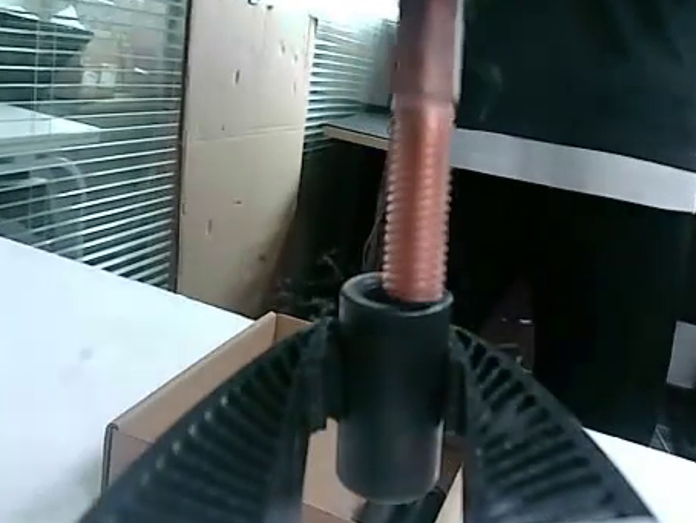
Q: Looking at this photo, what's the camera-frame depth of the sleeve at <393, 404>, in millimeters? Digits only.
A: 129
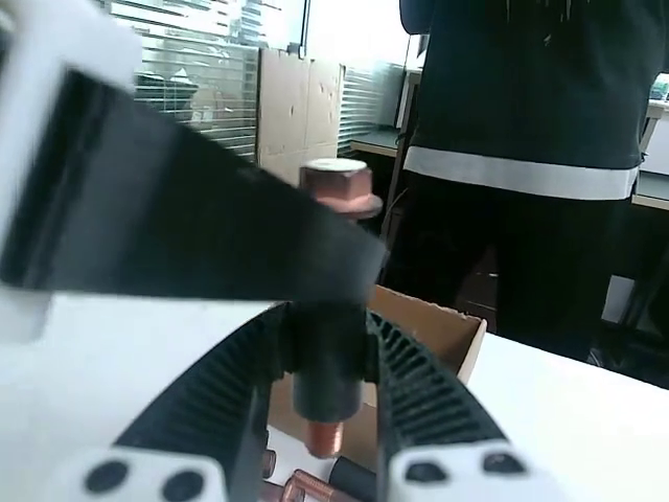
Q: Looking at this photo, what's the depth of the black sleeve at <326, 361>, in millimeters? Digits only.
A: 127
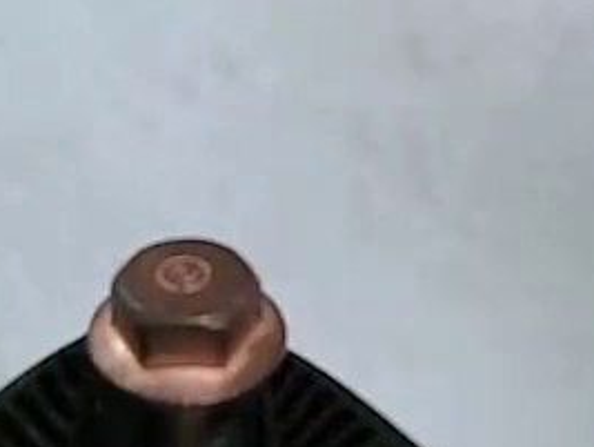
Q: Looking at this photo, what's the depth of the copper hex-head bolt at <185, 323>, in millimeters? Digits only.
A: 114
